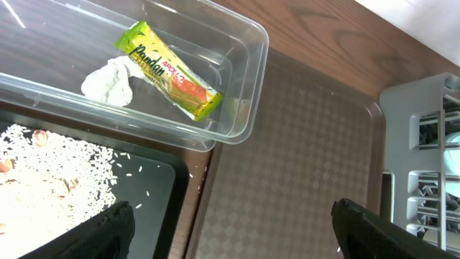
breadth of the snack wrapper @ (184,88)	4 centimeters
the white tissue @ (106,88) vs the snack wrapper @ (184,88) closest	the white tissue
